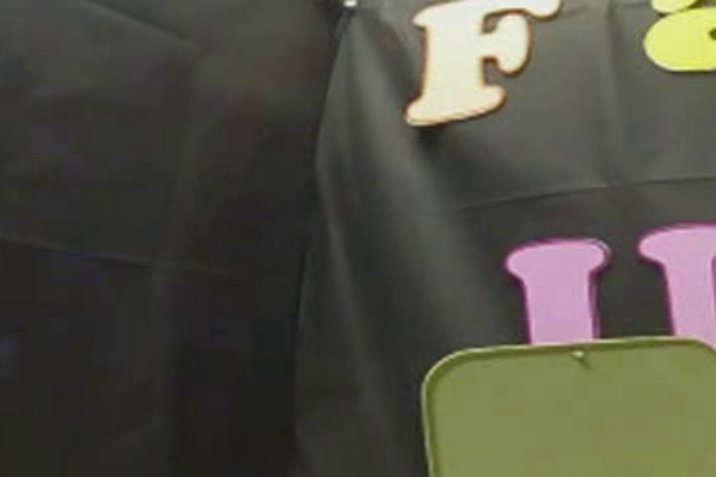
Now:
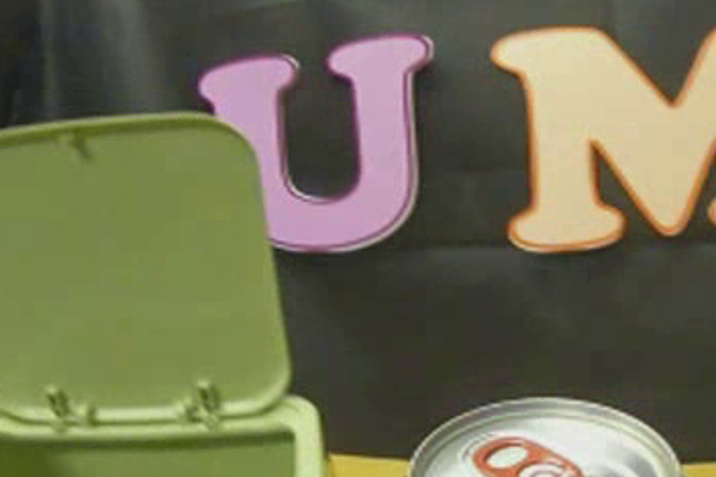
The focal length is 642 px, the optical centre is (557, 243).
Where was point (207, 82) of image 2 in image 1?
[514, 260]
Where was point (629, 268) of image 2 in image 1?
out of view
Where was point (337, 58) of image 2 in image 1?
[646, 244]
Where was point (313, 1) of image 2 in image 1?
[614, 188]
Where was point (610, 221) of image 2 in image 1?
out of view
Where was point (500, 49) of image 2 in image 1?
out of view
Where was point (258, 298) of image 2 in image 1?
out of view
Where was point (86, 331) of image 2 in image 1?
out of view
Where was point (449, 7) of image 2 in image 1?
out of view
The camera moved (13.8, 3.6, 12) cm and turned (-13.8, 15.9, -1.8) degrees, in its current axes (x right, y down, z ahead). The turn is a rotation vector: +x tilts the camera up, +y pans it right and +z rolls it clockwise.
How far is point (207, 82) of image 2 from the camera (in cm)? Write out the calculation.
Match in image 1: (514, 260)
Lens distortion: too large to triangulate
Depth by eye ≈ 68.1 cm
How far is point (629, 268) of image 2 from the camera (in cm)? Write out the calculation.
Match in image 1: out of view, so can't triangulate
Depth by eye ≈ 67.7 cm
